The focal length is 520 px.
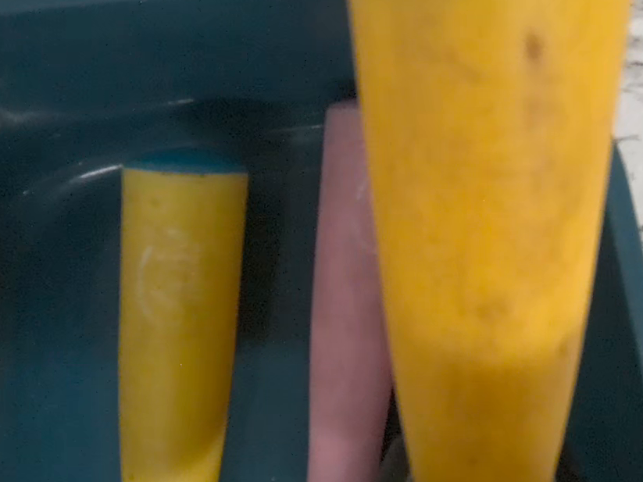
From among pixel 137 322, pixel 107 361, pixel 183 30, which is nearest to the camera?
pixel 183 30

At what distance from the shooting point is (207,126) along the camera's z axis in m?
0.154

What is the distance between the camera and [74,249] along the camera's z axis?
16.4 cm

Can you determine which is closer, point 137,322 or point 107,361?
point 137,322

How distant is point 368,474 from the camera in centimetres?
13.6

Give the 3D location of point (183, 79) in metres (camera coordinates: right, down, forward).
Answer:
(-0.030, -0.035, 0.130)

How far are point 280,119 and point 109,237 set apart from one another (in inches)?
2.08

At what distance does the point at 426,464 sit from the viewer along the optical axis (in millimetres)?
63

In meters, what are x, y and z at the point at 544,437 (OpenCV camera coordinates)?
(0.025, 0.020, 0.057)

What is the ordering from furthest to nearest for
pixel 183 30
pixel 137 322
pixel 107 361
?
1. pixel 107 361
2. pixel 137 322
3. pixel 183 30

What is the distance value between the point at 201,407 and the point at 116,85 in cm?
7.0

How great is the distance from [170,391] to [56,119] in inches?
2.55

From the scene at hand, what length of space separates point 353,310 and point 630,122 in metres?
0.107

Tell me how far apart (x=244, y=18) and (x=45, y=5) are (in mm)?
31

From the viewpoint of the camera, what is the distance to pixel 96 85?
13.0 centimetres

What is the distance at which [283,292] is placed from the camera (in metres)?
0.157

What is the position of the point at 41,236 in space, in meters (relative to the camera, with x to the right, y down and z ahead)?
(-0.069, -0.003, 0.164)

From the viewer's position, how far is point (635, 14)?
0.495ft

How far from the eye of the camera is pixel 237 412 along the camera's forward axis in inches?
6.23

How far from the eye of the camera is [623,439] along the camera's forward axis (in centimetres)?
10.1

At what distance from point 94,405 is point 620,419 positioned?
13.0 cm

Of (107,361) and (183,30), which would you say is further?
(107,361)
